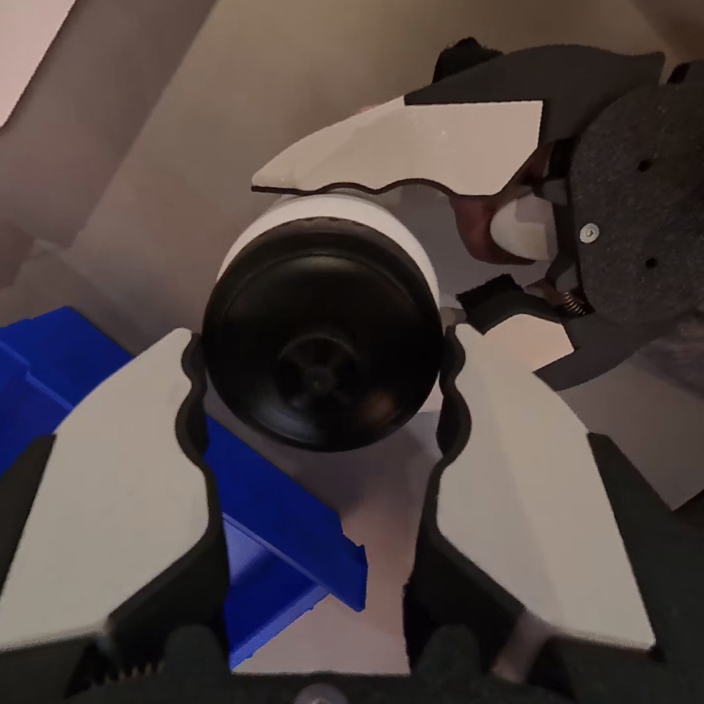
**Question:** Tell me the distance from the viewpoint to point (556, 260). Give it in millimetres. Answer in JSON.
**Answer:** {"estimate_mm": 180}

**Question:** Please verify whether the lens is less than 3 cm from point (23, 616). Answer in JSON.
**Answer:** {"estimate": false}

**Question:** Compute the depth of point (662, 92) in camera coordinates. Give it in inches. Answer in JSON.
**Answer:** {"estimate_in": 6}

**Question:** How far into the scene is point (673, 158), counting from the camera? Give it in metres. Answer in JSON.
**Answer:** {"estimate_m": 0.15}

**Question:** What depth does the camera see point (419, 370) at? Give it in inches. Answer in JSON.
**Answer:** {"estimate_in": 5}

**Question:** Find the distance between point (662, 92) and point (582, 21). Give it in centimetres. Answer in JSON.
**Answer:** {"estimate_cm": 19}

